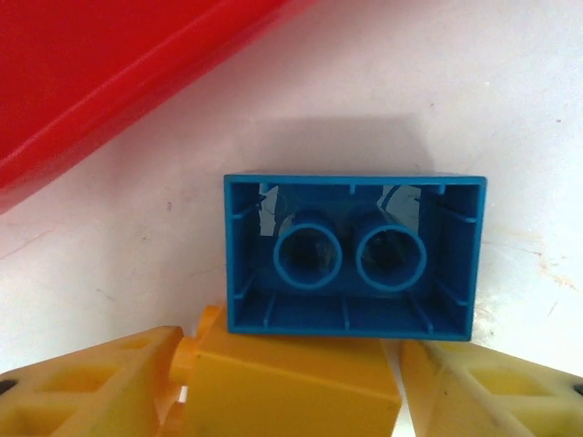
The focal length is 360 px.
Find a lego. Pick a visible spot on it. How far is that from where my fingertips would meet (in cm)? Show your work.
Where the fingertips would meet: pixel (294, 346), depth: about 9.4 cm
Lego: pixel (334, 255), depth: about 7.0 cm
Forward = object depth - fingertip depth = 7.0 - 9.4 = -2.4 cm
Right of the fingertips: about 0.7 cm
Down from the fingertips: about -2.6 cm
Distance = sqrt(forward^2 + right^2 + down^2) = sqrt((-2.4)^2 + 0.7^2 + (-2.6)^2) = 3.6 cm
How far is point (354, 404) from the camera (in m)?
0.06
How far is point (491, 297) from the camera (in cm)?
9.0
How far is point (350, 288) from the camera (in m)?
0.08
